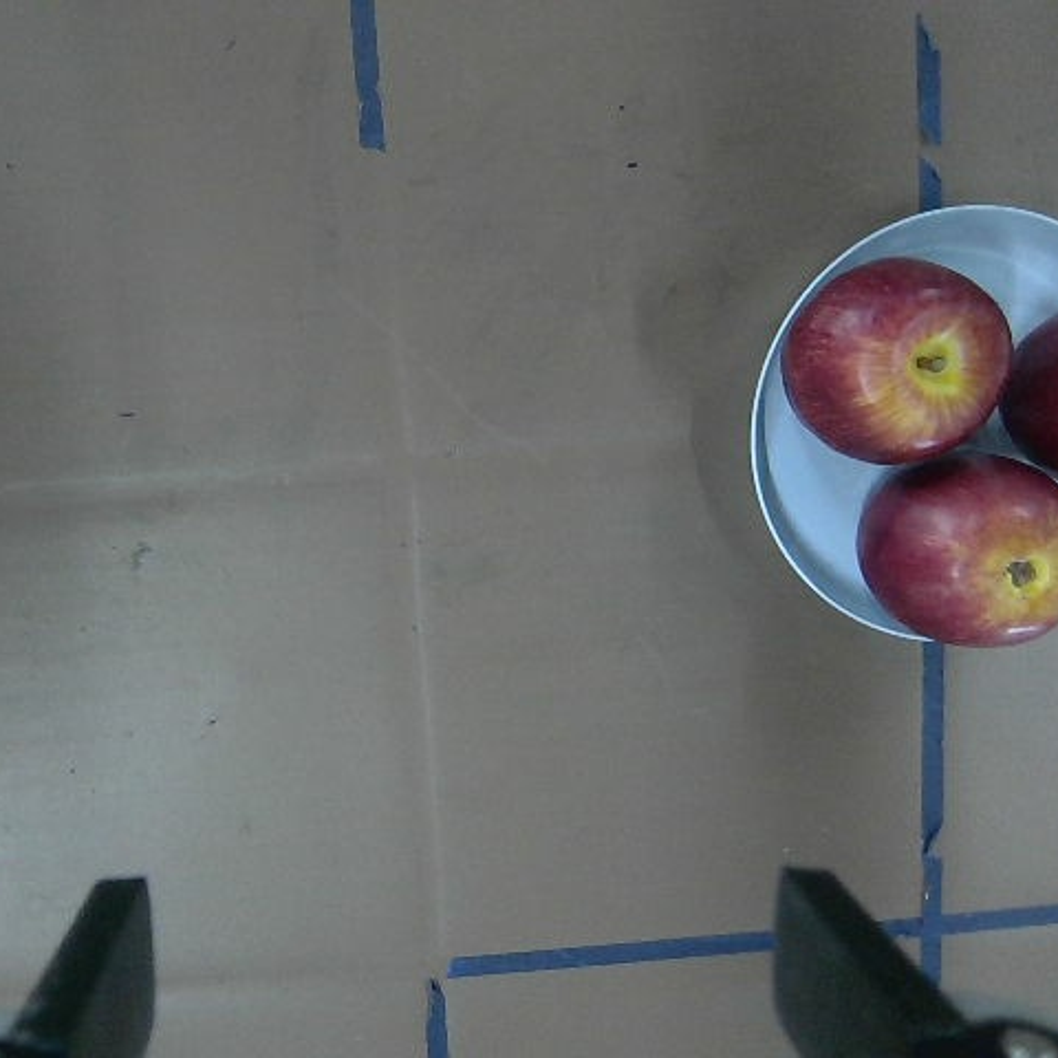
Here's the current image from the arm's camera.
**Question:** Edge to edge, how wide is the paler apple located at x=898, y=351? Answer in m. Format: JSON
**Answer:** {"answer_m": 0.077}

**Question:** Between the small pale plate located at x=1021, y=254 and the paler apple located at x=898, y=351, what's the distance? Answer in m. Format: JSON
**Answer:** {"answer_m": 0.111}

